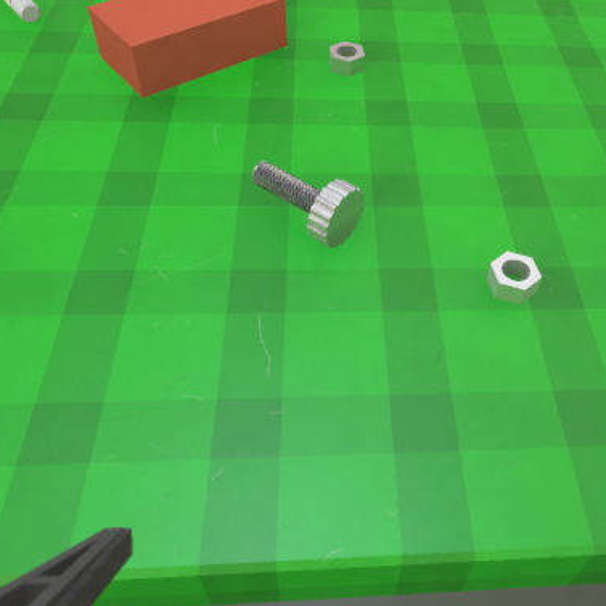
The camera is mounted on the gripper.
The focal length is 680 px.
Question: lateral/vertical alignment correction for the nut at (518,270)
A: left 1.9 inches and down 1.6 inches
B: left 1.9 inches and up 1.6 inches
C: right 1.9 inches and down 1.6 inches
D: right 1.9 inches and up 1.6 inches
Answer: D

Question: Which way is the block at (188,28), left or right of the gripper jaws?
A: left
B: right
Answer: A

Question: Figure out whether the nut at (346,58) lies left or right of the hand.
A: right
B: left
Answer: B

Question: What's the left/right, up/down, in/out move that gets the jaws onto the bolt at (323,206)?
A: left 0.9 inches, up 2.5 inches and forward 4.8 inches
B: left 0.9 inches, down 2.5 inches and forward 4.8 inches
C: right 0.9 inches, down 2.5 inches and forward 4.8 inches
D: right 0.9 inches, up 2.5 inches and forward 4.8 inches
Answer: A

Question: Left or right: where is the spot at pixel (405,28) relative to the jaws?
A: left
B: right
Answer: B

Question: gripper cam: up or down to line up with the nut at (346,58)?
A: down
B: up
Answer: B

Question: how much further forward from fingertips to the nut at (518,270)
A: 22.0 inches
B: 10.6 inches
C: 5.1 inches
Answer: C

